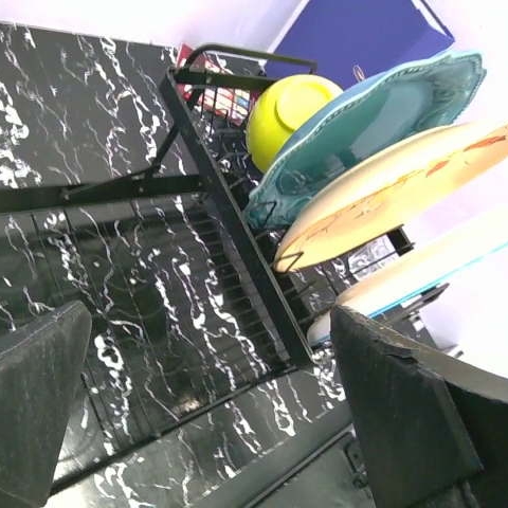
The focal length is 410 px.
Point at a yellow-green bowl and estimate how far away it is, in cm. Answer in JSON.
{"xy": [287, 105], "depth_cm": 36.6}
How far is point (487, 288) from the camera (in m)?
0.753
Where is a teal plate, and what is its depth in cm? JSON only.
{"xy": [410, 100], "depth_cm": 31.2}
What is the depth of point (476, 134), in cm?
23.0
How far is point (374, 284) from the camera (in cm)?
24.7
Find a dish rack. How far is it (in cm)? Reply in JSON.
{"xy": [153, 246], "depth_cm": 55.8}
